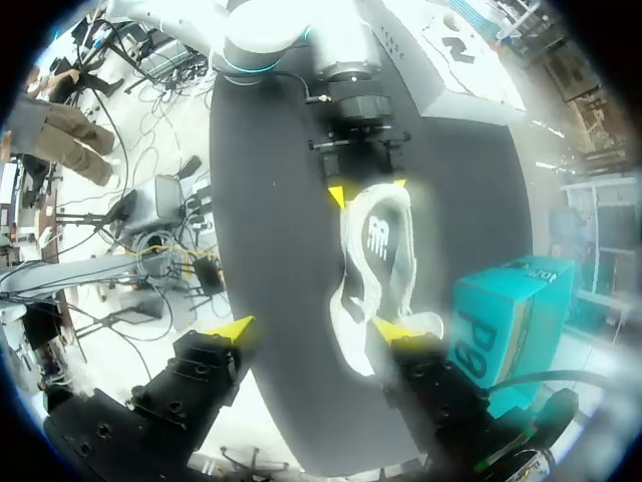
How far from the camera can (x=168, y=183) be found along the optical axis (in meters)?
0.85

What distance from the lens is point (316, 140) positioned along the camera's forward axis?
317 millimetres

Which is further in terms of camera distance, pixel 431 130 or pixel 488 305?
pixel 431 130

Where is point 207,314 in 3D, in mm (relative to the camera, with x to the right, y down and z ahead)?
(-583, 390, 1010)

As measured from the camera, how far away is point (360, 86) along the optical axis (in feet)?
0.64

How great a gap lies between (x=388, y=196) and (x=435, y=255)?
0.583ft

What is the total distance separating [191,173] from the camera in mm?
1032

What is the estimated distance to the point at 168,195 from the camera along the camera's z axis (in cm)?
84.3

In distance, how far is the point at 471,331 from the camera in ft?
0.85

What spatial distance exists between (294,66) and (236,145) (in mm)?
202

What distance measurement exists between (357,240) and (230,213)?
0.21 meters

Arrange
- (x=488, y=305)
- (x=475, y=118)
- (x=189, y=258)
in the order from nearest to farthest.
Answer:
1. (x=488, y=305)
2. (x=475, y=118)
3. (x=189, y=258)

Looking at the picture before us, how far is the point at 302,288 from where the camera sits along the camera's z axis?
12.99 inches

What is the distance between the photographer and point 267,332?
1.101 feet

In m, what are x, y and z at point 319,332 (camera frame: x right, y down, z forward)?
(0.010, 0.150, 0.334)

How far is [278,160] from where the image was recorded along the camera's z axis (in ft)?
1.05

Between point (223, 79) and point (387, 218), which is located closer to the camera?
point (387, 218)

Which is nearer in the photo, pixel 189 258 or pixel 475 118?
pixel 475 118

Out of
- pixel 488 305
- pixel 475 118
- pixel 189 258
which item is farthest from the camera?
pixel 189 258

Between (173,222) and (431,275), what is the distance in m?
1.09

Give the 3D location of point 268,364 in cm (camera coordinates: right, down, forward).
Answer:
(-8.4, 22.2, 34.0)

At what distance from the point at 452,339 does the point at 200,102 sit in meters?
1.70

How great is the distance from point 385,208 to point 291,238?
0.484 ft
